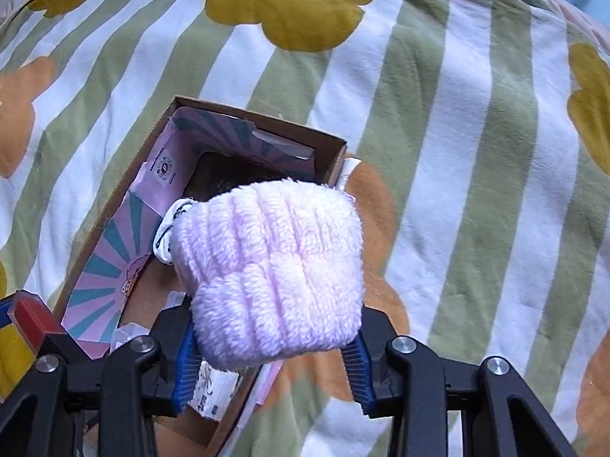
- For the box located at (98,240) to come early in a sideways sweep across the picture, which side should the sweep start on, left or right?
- Left.
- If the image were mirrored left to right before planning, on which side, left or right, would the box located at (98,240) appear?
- Right.
